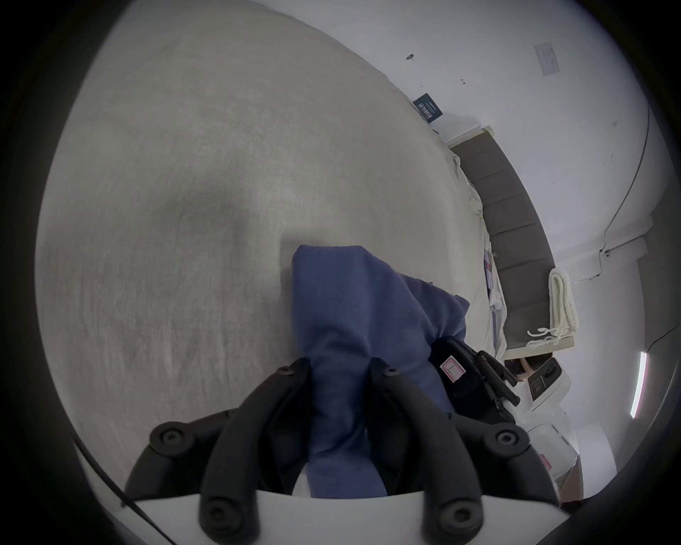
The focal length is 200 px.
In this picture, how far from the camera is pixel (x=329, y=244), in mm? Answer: about 133 millimetres
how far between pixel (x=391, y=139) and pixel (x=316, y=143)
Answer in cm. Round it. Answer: about 19 centimetres
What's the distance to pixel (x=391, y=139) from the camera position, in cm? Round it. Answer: about 27 centimetres
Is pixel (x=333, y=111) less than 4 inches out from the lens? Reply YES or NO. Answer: NO
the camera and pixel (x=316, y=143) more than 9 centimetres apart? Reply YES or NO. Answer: YES
